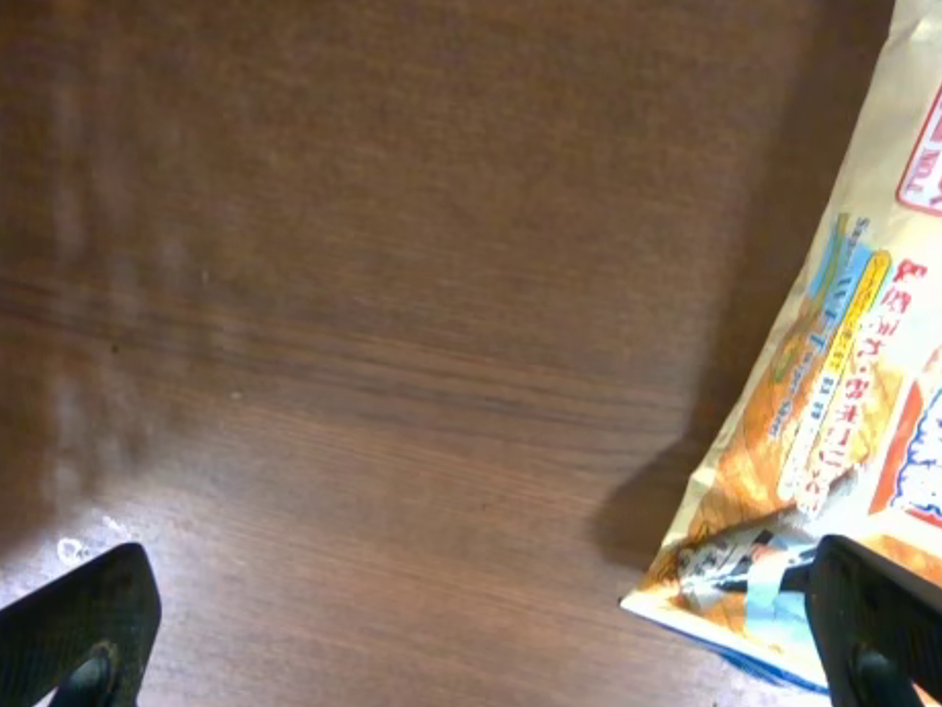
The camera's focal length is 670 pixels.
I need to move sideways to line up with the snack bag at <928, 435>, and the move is 0.130 m right.
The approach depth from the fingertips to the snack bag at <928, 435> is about 0.091 m.
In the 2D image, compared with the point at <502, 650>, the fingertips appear higher.
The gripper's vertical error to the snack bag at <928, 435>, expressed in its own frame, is 0.037 m down.
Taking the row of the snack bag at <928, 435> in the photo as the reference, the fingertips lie below it.
